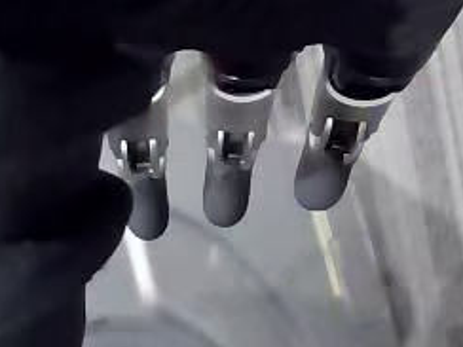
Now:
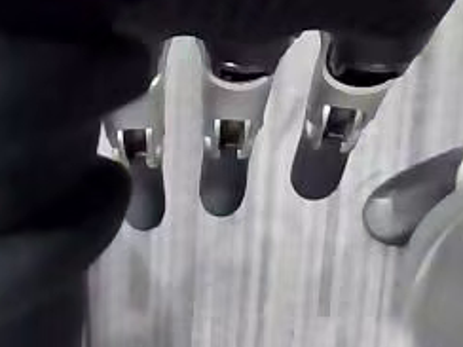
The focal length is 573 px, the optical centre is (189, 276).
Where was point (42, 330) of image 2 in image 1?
on the gripper
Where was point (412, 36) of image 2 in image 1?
on the gripper
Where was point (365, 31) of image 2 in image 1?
on the gripper
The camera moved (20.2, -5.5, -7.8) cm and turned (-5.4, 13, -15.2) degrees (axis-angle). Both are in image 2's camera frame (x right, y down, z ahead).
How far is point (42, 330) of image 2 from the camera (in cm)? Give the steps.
In image 1: it moves with the camera, so can't triangulate
Estimated depth ≈ 6.0 cm
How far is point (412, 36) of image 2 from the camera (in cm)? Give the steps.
In image 1: it moves with the camera, so can't triangulate
Estimated depth ≈ 9.7 cm
